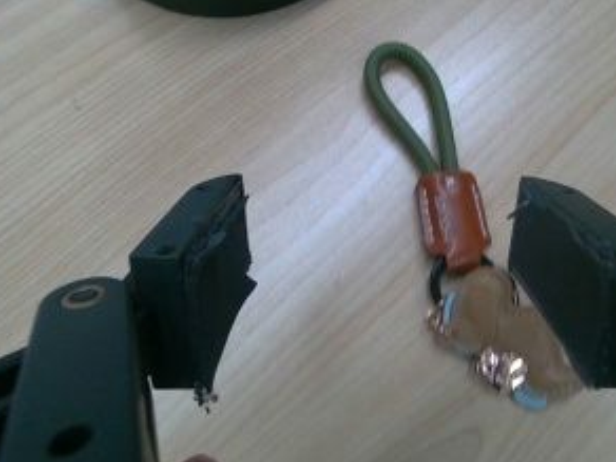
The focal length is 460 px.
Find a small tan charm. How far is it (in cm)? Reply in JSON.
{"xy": [496, 336], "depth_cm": 16.7}
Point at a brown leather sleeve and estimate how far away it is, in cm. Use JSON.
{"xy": [452, 214], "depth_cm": 17.8}
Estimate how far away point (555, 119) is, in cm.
20.2
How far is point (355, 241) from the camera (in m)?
0.186
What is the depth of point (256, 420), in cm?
16.7
